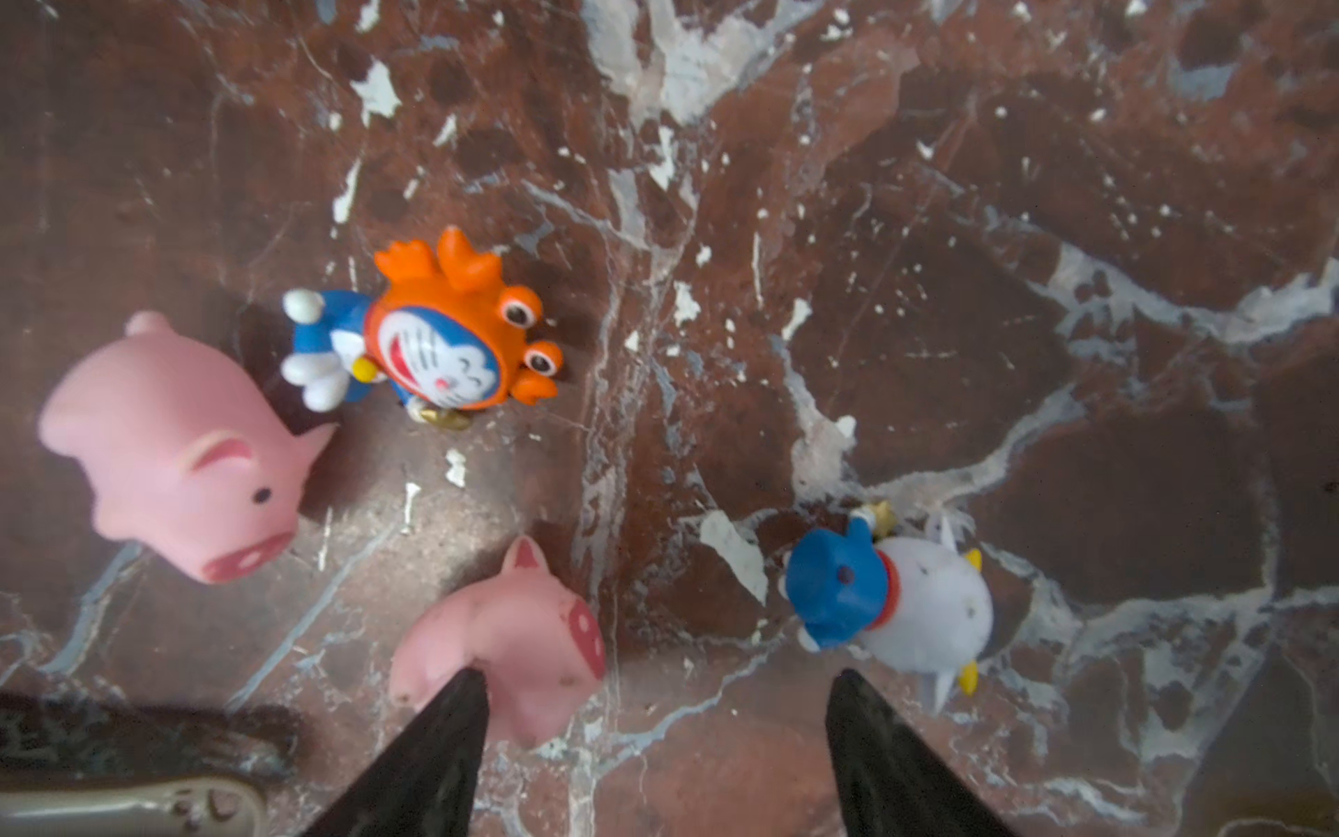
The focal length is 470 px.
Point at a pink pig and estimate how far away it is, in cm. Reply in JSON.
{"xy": [192, 460], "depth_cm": 8.3}
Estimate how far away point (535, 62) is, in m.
0.108
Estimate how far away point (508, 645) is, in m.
0.094
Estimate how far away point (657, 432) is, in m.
0.119
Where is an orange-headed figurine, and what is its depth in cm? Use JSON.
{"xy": [439, 338], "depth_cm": 8.6}
